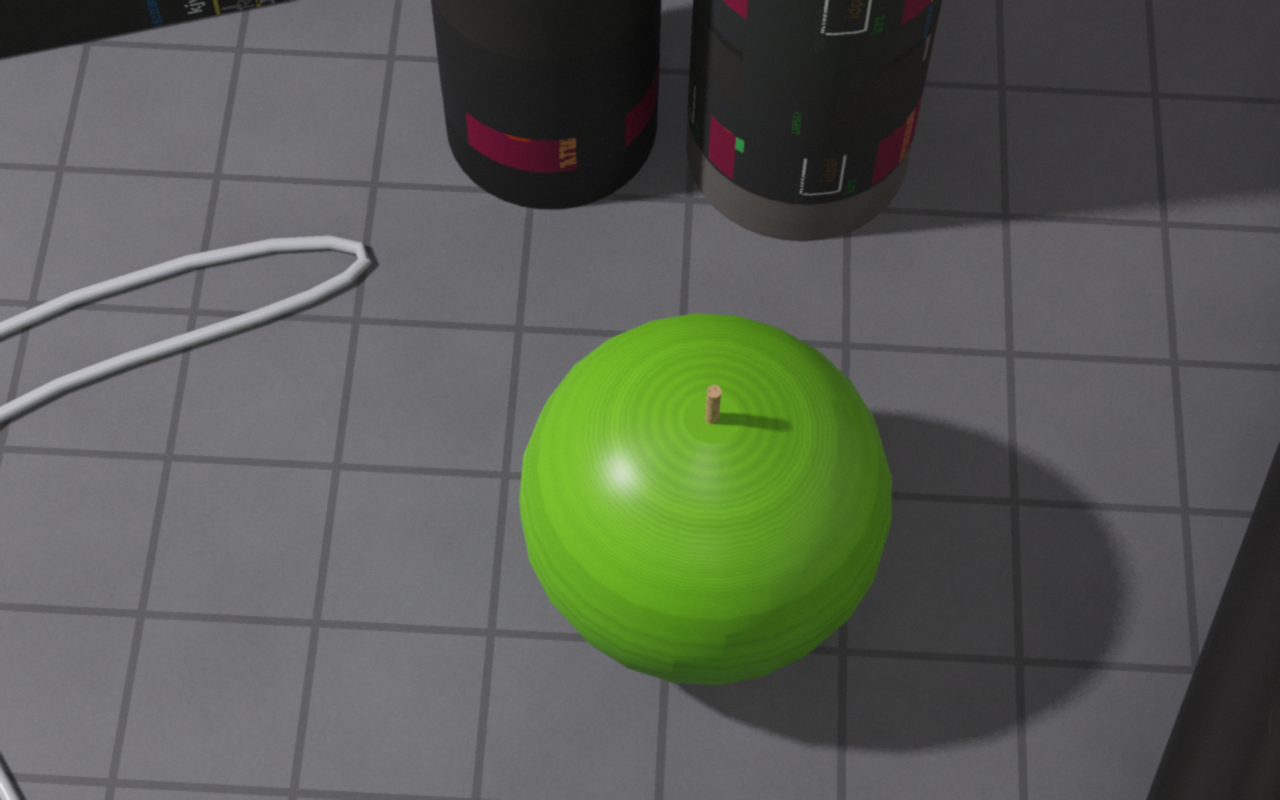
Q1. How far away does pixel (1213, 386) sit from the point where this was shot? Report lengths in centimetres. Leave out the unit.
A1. 47.3

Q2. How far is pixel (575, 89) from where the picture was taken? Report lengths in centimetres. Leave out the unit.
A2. 45.4

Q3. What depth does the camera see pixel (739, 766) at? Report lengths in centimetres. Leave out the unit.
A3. 43.1

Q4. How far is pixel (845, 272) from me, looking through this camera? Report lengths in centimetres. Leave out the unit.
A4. 48.6

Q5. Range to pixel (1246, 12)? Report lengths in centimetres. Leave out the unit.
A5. 52.1

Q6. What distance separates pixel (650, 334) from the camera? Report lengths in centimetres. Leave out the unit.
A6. 41.1

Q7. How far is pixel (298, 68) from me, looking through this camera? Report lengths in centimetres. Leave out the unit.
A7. 51.1

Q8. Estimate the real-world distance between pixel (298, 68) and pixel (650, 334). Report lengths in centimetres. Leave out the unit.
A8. 14.4

